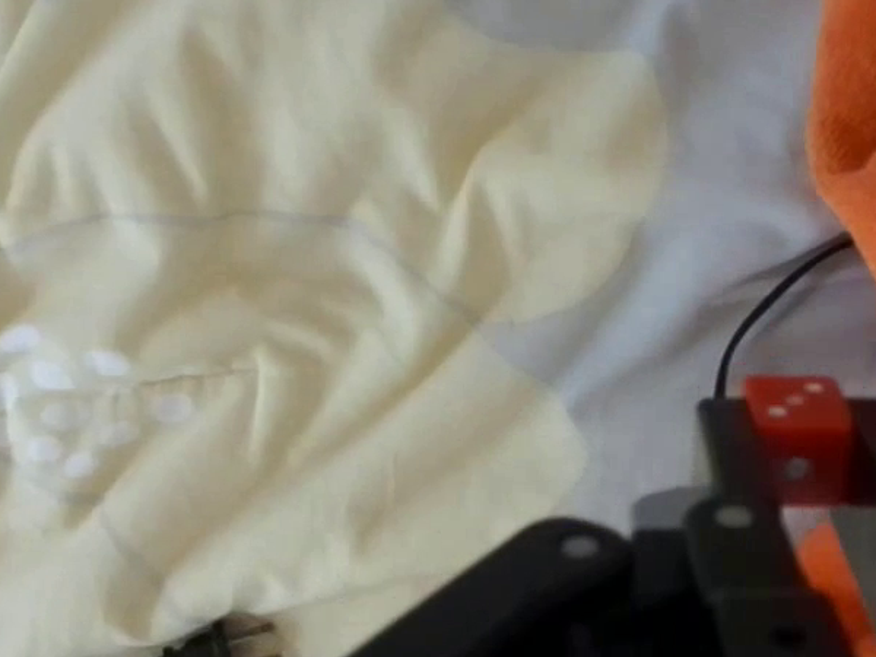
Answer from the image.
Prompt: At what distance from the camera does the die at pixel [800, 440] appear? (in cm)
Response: 15.3 cm

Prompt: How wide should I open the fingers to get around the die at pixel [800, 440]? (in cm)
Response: 1.4 cm

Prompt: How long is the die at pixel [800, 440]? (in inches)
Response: 0.8 in

